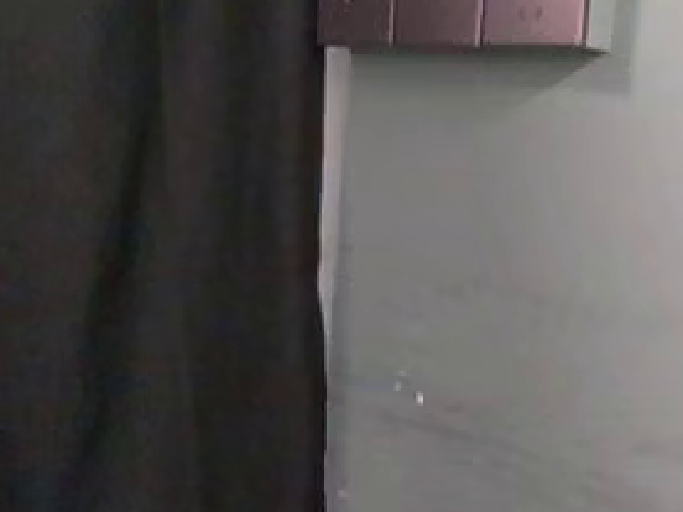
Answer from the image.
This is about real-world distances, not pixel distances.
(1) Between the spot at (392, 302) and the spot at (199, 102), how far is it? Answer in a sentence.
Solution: Between the spot at (199, 102) and the spot at (392, 302), the distance is 23 cm.
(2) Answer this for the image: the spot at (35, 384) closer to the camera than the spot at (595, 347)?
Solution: no
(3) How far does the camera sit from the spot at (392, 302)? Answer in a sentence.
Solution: Measured from the camera, the spot at (392, 302) is 86 cm away.
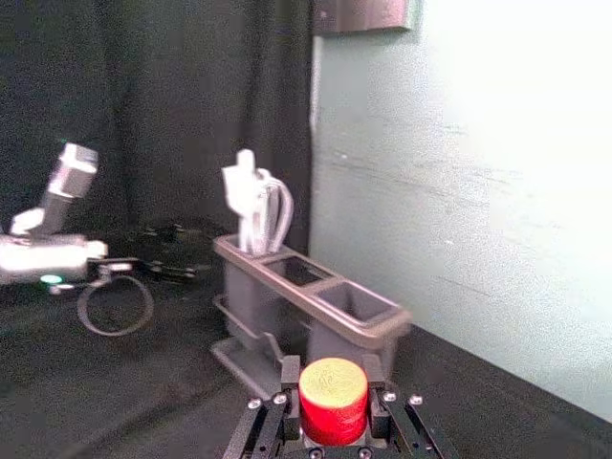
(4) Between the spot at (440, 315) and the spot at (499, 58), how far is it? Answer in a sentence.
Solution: Between the spot at (499, 58) and the spot at (440, 315), the distance is 56 cm.
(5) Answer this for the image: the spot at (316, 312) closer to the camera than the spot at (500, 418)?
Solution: yes
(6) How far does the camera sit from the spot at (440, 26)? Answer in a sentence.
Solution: Measured from the camera, the spot at (440, 26) is 76 cm away.
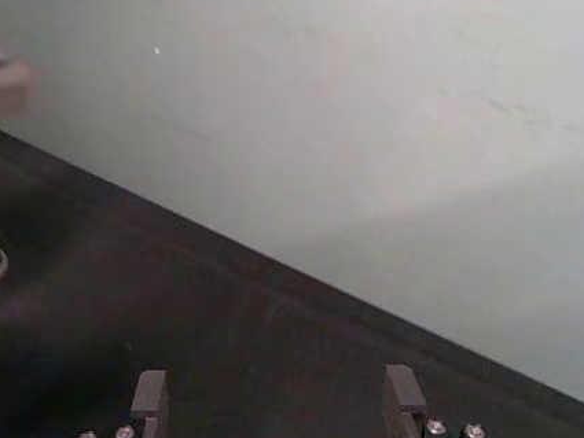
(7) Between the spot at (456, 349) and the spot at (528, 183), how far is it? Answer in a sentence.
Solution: Between the spot at (528, 183) and the spot at (456, 349), the distance is 33 cm.
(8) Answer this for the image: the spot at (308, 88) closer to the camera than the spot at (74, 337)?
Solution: no
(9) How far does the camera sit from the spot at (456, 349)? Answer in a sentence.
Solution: Measured from the camera, the spot at (456, 349) is 42 cm away.
